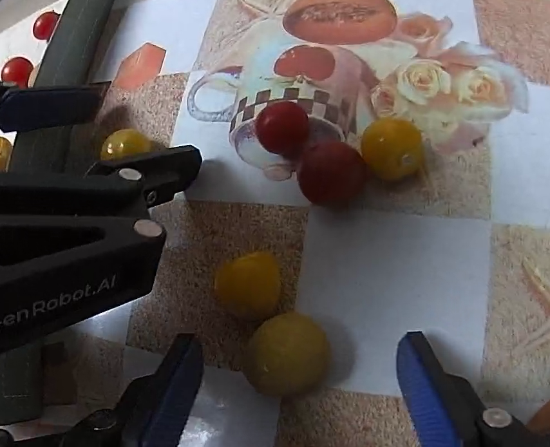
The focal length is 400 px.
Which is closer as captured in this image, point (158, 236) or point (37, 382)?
point (158, 236)

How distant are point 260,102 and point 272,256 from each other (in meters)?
0.070

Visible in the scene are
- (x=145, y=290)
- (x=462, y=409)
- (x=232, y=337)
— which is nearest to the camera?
(x=462, y=409)

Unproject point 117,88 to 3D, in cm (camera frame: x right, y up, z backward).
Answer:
(-8.3, 7.1, -18.8)

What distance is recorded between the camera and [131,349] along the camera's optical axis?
145 mm

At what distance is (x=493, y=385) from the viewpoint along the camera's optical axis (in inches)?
4.26

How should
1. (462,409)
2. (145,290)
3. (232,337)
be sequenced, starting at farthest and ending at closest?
(232,337) → (145,290) → (462,409)

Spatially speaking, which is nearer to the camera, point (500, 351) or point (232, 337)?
point (500, 351)

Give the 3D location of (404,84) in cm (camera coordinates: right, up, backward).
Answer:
(5.1, 5.7, -14.7)

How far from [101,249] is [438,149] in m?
0.118

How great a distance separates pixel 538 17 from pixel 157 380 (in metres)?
0.217

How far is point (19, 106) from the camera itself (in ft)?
0.440

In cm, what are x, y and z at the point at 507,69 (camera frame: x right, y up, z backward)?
(9.7, 6.7, -13.8)

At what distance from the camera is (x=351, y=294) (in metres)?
0.130

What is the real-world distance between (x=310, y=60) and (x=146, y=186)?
0.092 m

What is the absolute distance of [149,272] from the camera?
9.5cm

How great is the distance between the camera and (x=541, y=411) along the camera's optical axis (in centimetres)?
10.0

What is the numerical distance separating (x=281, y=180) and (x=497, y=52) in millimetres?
111

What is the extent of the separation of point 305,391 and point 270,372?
20 mm

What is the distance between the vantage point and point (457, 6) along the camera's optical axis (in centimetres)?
15.3

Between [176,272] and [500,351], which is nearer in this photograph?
[500,351]

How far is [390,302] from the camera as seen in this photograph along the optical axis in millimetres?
126

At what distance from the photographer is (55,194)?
3.59 inches
